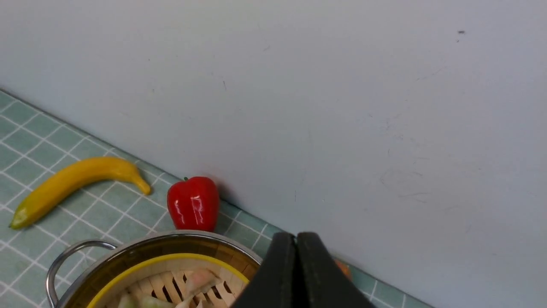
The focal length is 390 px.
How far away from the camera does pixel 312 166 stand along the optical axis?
1.570 ft

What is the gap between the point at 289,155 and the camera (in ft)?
1.59

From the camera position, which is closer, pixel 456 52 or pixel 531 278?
pixel 456 52

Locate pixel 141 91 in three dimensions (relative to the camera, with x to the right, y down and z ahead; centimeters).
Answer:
(-19.1, -9.5, 53.0)

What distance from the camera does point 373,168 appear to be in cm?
43.6

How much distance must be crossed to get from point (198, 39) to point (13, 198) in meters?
0.40

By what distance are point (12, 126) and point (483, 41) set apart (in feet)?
2.38

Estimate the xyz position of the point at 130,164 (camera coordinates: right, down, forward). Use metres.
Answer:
(-0.247, 0.006, 0.635)

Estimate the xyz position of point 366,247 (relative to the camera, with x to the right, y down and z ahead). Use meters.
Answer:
(0.119, 0.121, 0.548)

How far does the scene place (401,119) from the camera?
37.6cm

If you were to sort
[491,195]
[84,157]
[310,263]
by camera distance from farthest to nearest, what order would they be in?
[84,157] > [491,195] > [310,263]

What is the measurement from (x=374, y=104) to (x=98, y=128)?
0.48 m

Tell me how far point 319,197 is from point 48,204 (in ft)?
1.28

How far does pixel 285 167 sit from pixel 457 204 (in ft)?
0.67

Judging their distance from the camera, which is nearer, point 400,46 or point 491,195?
point 400,46

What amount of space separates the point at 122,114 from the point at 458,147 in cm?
46.7

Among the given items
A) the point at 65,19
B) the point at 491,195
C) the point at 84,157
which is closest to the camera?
the point at 491,195

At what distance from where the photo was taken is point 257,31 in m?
0.38

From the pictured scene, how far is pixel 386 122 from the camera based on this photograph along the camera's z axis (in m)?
0.39

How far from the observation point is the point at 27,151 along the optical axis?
645 mm

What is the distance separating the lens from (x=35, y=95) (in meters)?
0.67

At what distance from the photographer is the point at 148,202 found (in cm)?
62.5

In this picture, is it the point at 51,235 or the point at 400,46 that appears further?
the point at 51,235
